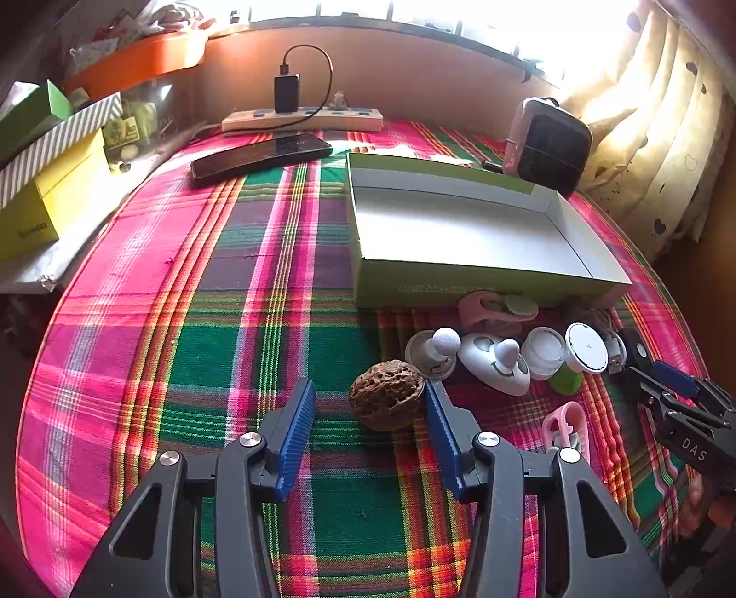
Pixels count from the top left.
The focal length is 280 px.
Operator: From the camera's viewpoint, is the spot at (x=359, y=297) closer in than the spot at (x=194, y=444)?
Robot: no
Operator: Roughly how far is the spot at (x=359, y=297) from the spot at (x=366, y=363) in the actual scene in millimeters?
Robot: 35
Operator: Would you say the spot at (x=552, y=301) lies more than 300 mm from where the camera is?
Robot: no
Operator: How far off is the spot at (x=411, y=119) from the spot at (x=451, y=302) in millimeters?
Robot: 498
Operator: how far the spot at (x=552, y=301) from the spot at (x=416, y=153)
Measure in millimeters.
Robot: 261
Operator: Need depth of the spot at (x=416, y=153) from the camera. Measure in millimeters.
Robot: 323
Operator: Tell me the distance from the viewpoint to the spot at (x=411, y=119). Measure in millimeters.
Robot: 473
